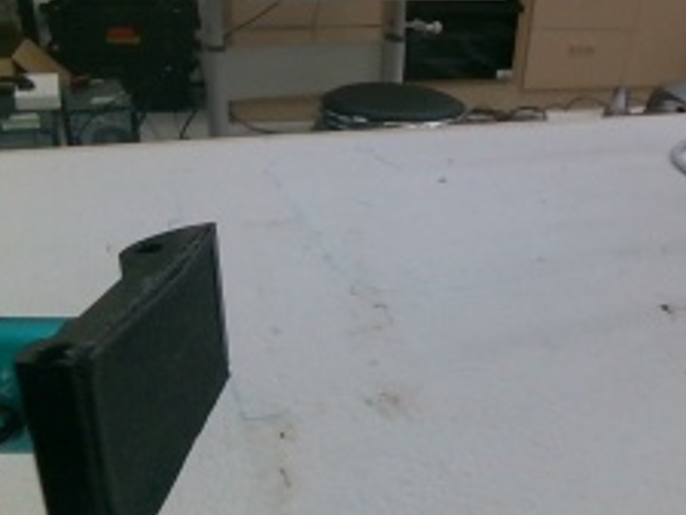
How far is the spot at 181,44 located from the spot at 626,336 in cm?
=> 240
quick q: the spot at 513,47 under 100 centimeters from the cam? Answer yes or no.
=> no
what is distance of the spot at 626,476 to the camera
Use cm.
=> 18
